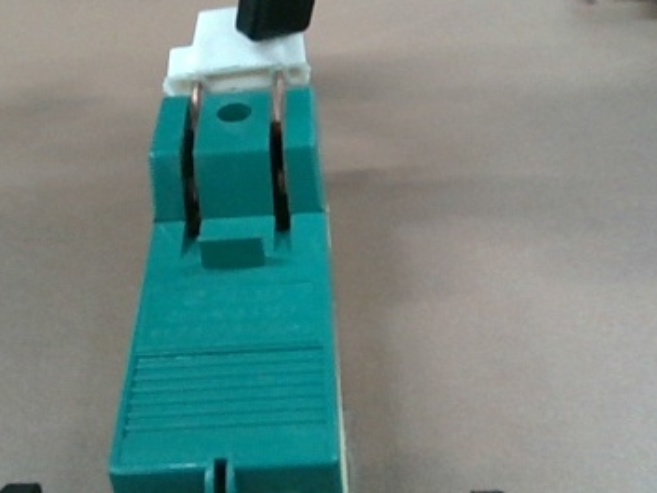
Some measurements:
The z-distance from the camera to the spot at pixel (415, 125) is 262mm.
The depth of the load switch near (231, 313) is 155mm.
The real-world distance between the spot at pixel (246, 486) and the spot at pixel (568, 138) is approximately 177mm.
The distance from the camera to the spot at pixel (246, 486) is 131mm.
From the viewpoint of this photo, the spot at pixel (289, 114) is 182mm away.
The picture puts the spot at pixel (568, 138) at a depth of 253mm.
